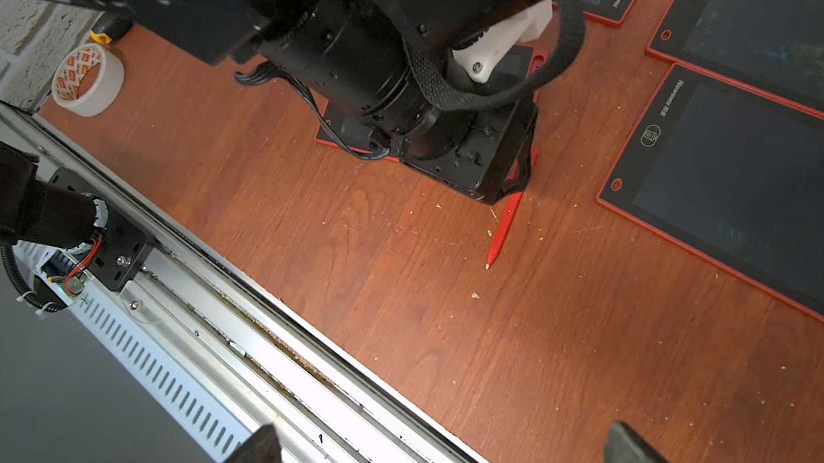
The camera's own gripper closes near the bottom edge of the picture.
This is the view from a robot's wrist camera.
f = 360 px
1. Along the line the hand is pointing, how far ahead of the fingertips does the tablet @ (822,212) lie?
I'd say 0.197 metres.
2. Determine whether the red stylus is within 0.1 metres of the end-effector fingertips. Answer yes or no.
No
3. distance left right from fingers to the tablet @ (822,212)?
Estimate: 0.287 metres right.
